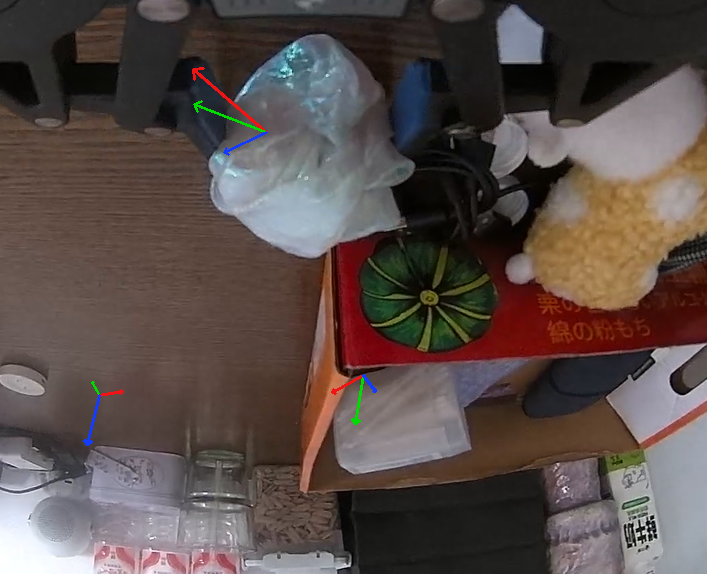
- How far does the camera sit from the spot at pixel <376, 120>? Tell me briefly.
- Close to 120 millimeters.
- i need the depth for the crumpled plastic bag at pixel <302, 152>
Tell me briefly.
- I'd say 114 millimeters.
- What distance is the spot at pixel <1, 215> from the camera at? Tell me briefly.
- Its depth is about 194 millimeters.
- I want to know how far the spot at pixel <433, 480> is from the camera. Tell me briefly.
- That's 382 millimeters.
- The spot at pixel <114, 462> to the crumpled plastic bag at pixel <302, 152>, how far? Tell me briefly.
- About 497 millimeters apart.
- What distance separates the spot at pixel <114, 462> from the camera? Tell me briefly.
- It's 482 millimeters away.
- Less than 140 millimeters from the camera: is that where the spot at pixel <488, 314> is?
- no
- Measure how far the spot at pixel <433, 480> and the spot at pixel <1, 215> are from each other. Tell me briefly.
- It comes to 355 millimeters.
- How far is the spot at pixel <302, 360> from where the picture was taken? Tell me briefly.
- I'd say 334 millimeters.
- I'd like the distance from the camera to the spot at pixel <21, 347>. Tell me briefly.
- About 297 millimeters from the camera.
